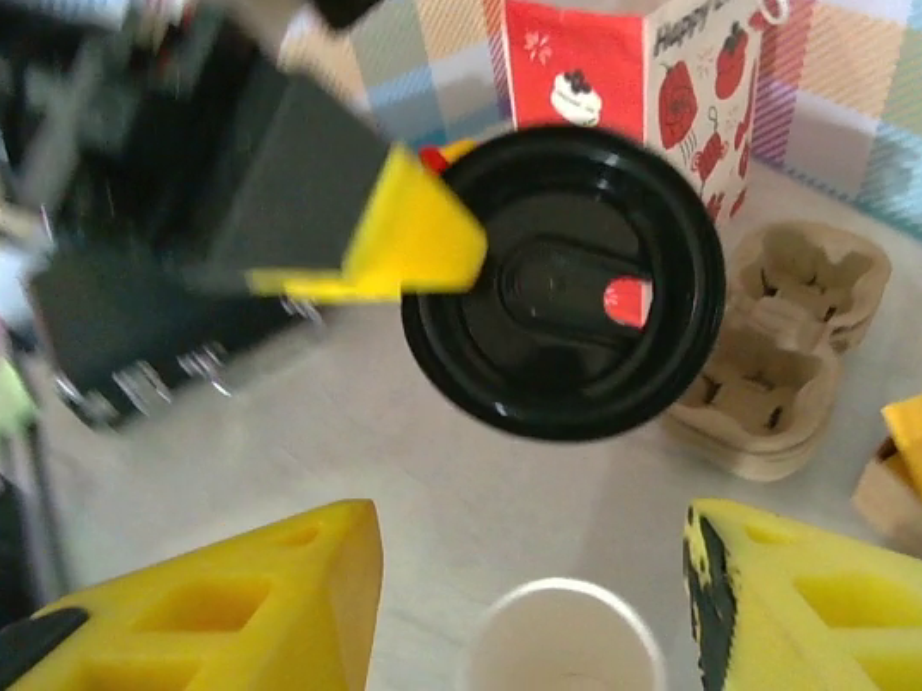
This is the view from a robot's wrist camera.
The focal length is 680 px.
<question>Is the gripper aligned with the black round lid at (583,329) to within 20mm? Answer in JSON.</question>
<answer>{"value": false}</answer>
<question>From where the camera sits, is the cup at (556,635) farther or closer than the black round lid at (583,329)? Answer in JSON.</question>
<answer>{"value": "farther"}</answer>
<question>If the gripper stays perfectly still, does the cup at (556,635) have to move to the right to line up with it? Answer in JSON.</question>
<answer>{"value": false}</answer>
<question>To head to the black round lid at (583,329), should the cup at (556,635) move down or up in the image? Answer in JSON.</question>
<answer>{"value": "up"}</answer>
